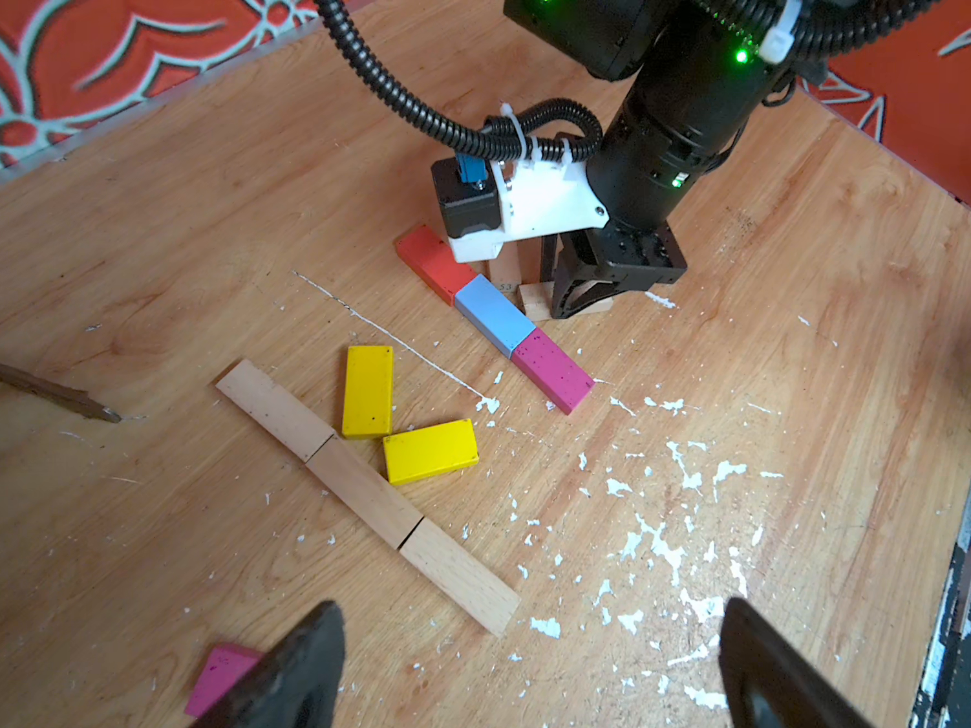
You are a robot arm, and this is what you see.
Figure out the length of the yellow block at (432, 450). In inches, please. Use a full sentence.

A ruler laid along the yellow block at (432, 450) would read about 2.3 in.

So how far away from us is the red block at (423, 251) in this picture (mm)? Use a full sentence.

The red block at (423, 251) lies at roughly 338 mm from the camera.

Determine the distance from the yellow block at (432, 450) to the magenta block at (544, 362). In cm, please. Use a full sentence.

The direct distance between the yellow block at (432, 450) and the magenta block at (544, 362) works out to 10.0 cm.

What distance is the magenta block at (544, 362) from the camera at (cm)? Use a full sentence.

From the viewpoint of this photo, the magenta block at (544, 362) is 32.1 cm away.

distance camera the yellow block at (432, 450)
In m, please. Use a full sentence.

Measured from the camera, the yellow block at (432, 450) is 0.284 m away.

